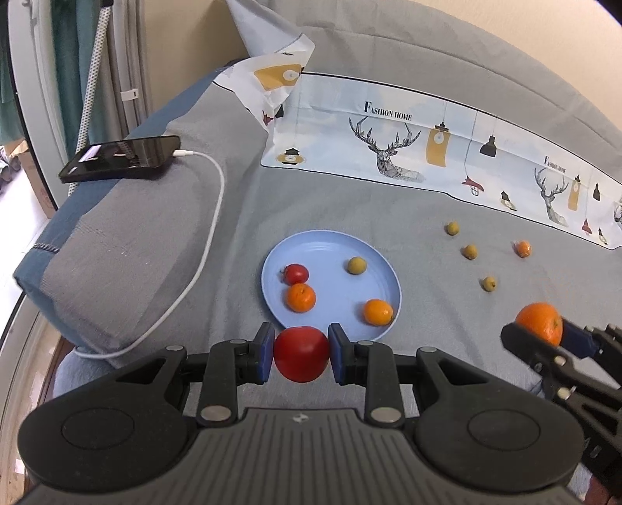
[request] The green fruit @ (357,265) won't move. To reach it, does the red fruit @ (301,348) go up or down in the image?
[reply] up
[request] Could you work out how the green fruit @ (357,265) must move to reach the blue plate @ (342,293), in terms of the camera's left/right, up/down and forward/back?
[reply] 0.025 m to the left, 0.040 m down, 0.019 m back
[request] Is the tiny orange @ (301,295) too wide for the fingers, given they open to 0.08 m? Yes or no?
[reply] no
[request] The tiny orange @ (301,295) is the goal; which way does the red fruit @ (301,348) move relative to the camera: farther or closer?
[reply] farther
